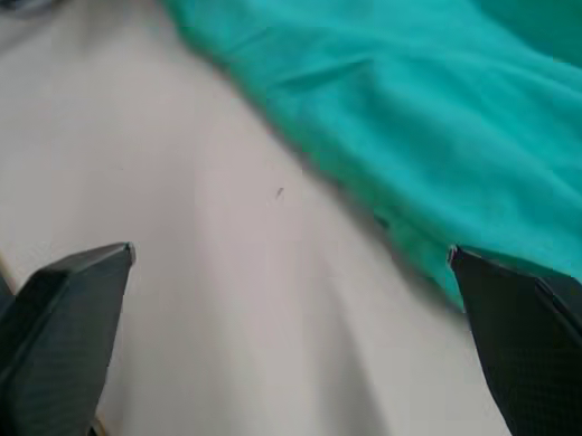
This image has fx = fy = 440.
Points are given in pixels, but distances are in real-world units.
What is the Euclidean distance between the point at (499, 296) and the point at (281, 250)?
Approximately 4.3 in.
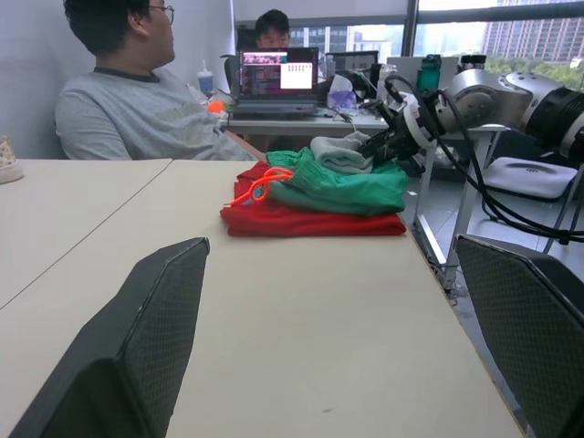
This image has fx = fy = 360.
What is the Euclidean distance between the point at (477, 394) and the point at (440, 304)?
Approximately 3.9 in.
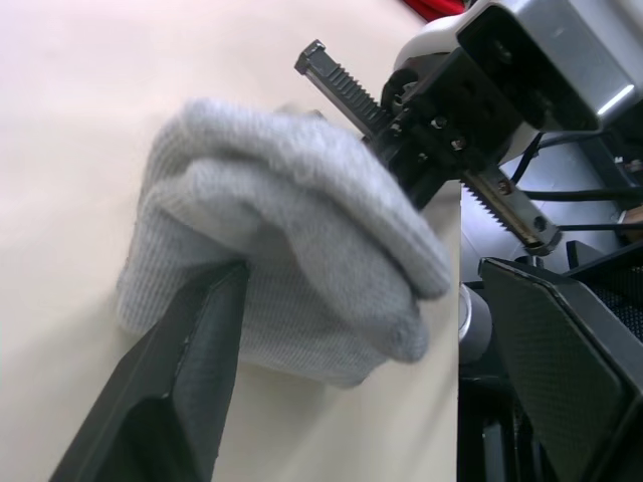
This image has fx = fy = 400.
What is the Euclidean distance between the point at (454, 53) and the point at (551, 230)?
Approximately 2.9 in.
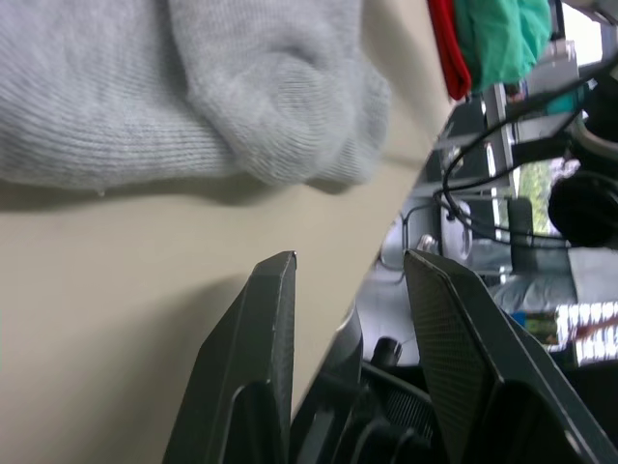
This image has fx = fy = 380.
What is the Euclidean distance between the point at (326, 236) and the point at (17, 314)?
Approximately 3.8 in.
